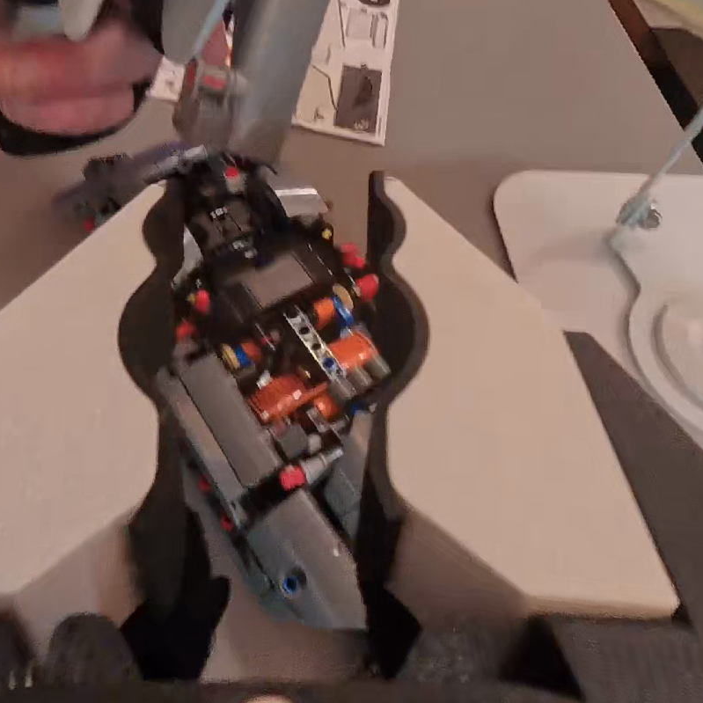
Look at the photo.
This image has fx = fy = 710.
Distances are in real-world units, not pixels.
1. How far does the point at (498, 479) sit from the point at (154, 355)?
~5.0 cm
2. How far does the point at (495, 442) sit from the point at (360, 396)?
~16.4 cm
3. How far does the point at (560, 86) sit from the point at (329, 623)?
~34.6 cm
